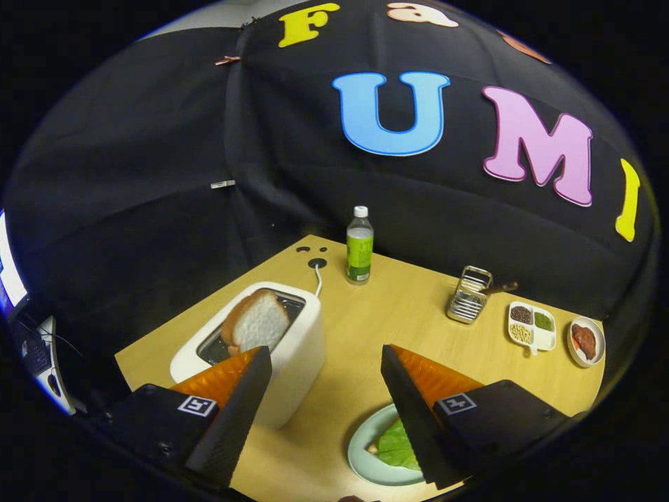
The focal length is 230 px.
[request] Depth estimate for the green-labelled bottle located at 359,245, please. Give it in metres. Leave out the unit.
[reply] 0.523
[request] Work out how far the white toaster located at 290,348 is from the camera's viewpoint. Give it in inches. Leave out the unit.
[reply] 8.8
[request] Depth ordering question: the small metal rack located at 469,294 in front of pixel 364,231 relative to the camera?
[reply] Yep.
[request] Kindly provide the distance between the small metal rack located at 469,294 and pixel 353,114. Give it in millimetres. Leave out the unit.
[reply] 629
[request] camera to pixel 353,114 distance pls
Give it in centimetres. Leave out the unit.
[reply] 56.3
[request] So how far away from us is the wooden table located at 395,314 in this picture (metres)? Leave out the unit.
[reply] 0.479
